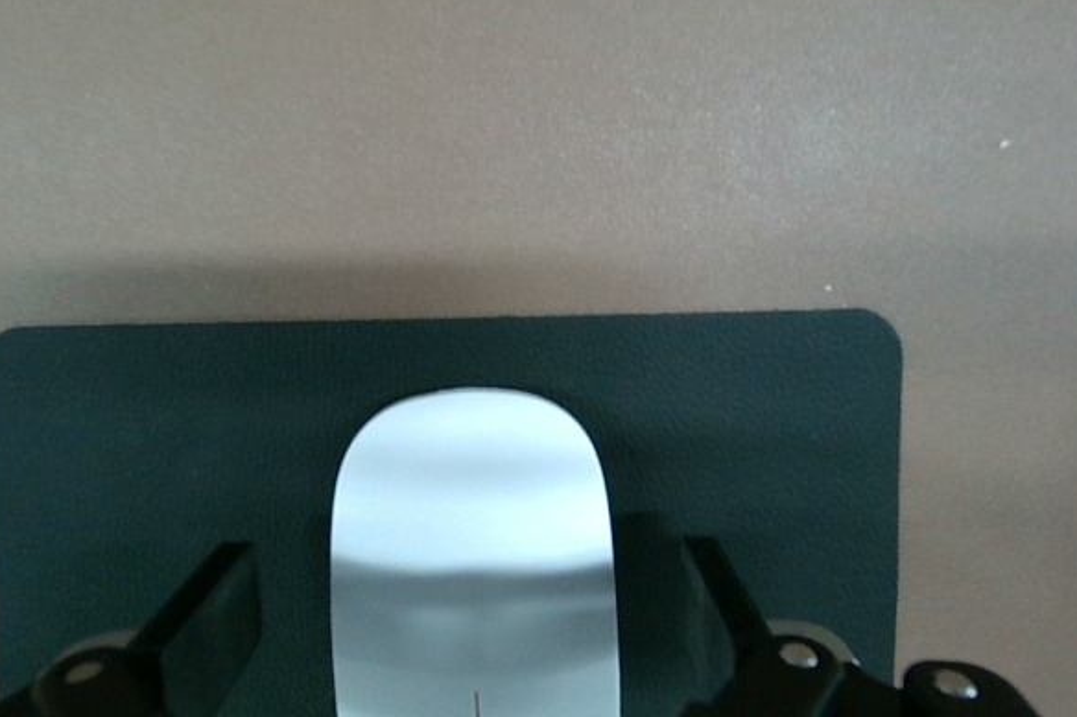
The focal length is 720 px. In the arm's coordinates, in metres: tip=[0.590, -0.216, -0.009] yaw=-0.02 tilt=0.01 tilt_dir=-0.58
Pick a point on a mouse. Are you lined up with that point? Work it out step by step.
Mouse: at (476, 552)
Going straight down, the gripper lands at: (473, 552)
Gap right in the image: about 0.001 m
Gap up in the image: about 0.008 m
Image right, in the arm's axes = (cos(yaw), sin(yaw)) = (cos(-0.02), sin(-0.02)) = (1.000, -0.020)
Image up, in the arm's axes = (-sin(yaw), cos(yaw)) = (0.020, 1.000)
Move = gap right * image right + gap up * image up = 0.001 * (1.000, -0.020) + 0.008 * (0.020, 1.000) = (0.001, 0.008) m
Target = tip + move = (0.590, -0.216) + (0.001, 0.008) = (0.591, -0.208) m
Distance to move = sqrt(0.001^2 + 0.008^2) = 0.008 m
Lined up (within 0.02 m)? 0.008 < 0.02, so yes
